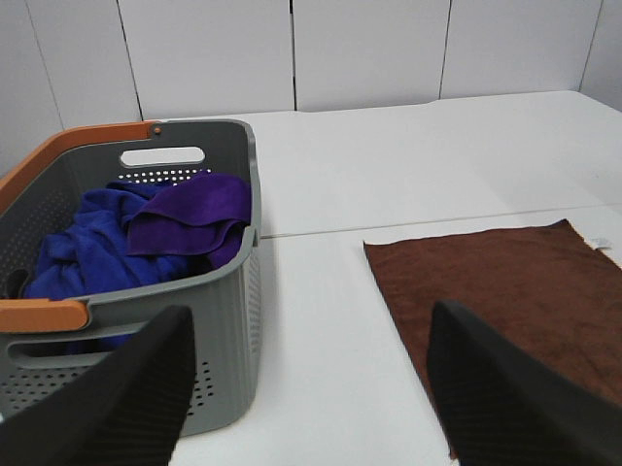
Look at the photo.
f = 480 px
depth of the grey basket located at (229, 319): 15.5 inches
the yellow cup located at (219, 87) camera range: yellow cup not visible
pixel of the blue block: no blue block in view
